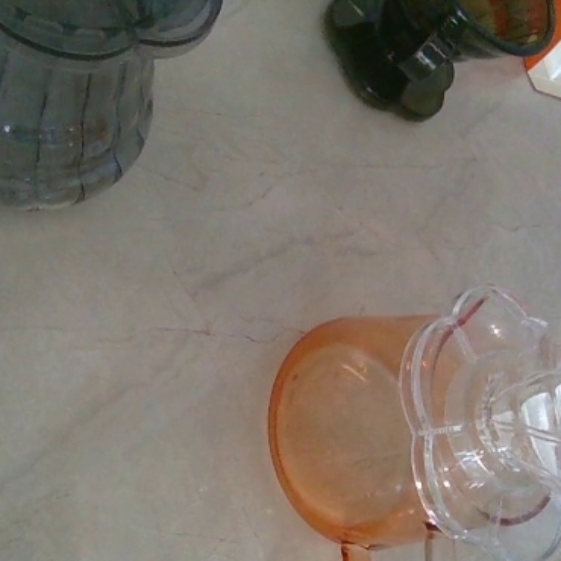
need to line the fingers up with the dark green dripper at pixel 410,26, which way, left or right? right
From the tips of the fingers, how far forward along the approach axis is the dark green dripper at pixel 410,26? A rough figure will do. approximately 27 centimetres
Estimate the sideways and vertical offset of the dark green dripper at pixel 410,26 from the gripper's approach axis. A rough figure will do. 7 centimetres to the right and 7 centimetres up
